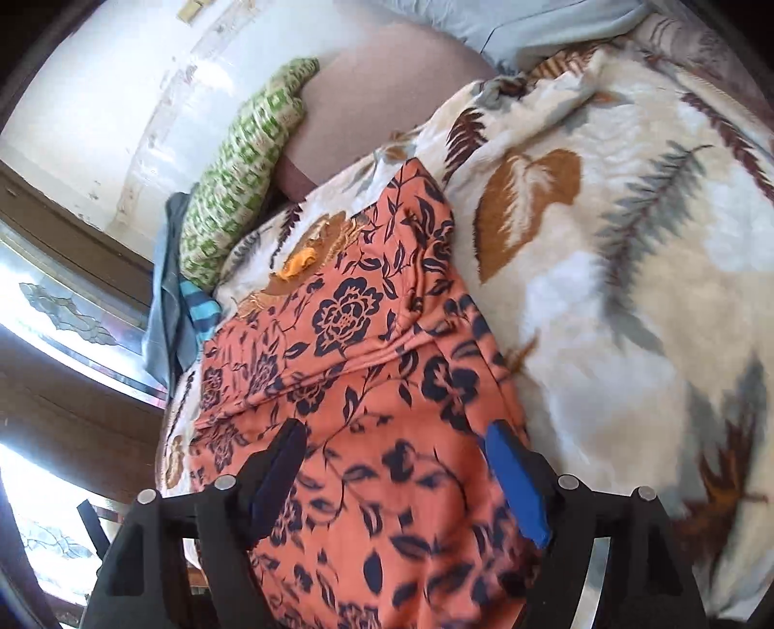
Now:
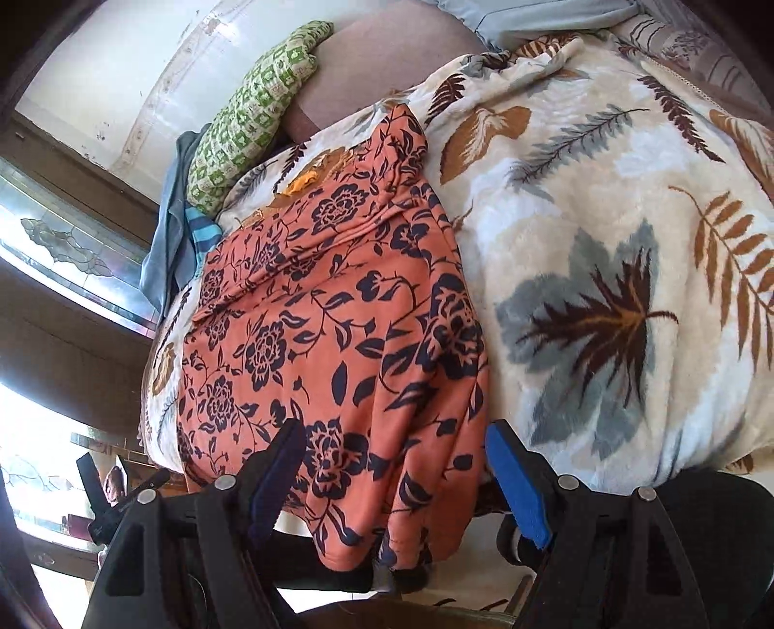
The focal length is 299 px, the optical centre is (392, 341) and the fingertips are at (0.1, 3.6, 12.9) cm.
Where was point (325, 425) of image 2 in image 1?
[360, 608]
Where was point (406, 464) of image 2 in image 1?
out of view
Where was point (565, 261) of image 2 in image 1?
[674, 457]
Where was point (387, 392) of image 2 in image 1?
[435, 612]
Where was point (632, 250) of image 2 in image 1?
[737, 403]
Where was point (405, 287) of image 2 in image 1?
[452, 485]
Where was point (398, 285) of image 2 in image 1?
[442, 480]
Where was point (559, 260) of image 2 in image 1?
[670, 459]
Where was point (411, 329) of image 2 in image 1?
[462, 544]
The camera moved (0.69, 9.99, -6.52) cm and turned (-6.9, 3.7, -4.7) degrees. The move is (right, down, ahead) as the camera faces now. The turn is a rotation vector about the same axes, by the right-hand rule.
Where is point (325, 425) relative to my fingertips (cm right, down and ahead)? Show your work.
Match in image 1: (360, 608)
Lens distortion: too large to triangulate
Depth ≈ 23.2 cm
Right of the camera ≈ -5.5 cm
Down from the camera ≈ 6.9 cm
Offset = (right, down, depth) − fingertips = (-5.5, 6.9, 23.2) − (0.1, 3.6, 12.9) = (-5.6, 3.3, 10.3) cm
If I closed now, would that point be between the fingertips? no
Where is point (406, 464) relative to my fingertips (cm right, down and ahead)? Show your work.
Match in image 1: out of view, so can't triangulate
Depth ≈ 16.7 cm
Right of the camera ≈ 0.8 cm
Down from the camera ≈ 7.3 cm
Offset = (right, down, depth) − fingertips = (0.8, 7.3, 16.7) − (0.1, 3.6, 12.9) = (0.7, 3.7, 3.8) cm
If I closed now, would that point be between the fingertips? no
